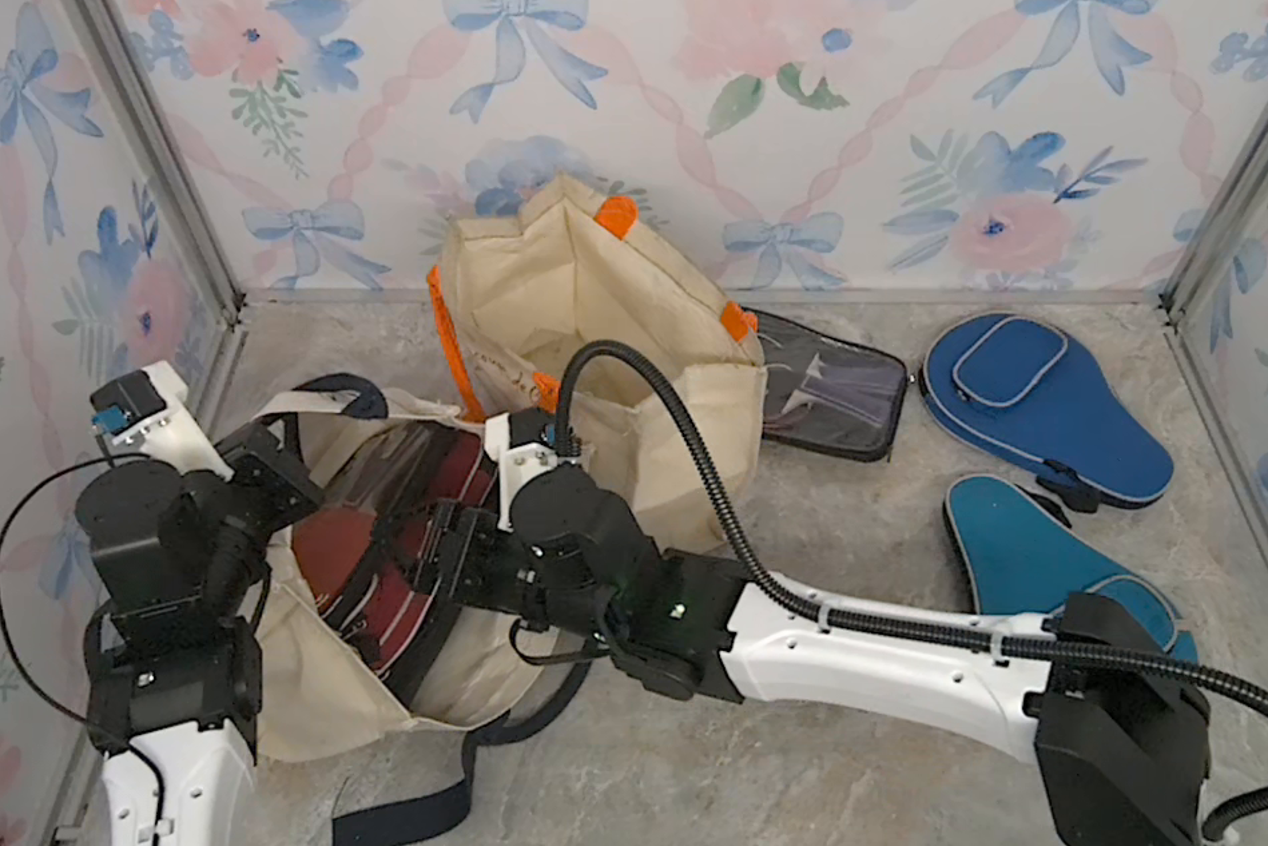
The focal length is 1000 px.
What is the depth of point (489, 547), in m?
0.685
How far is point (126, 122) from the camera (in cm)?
102.6
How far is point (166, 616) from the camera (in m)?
0.572
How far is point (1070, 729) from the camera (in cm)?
46.7
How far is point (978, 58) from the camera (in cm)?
102.0
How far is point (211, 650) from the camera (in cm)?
56.7
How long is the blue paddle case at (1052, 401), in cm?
28.8
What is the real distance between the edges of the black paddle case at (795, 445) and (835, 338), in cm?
15.8
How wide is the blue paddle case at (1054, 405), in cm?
16.6
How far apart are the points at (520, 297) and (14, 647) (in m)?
0.624
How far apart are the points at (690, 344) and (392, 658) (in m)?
0.389
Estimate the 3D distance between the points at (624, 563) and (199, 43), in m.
0.748
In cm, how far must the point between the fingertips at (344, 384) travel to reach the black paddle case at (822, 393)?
55.1
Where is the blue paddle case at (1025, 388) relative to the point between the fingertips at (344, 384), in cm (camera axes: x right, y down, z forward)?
64.0, -0.1, 33.0
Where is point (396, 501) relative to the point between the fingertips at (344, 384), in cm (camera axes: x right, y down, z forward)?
1.0, 10.1, 11.7
